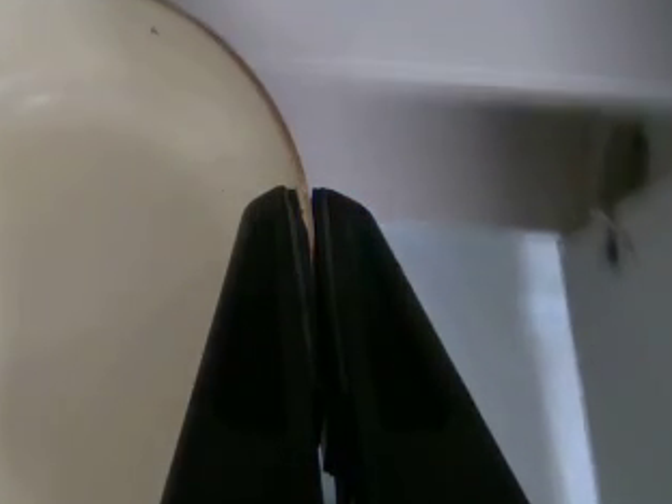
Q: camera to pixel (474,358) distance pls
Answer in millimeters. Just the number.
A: 713
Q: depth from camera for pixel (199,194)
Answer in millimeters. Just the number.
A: 148
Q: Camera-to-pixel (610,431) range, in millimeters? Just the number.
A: 525
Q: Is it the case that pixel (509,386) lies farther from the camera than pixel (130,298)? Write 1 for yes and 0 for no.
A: 1
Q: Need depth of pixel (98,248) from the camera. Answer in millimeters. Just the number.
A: 150
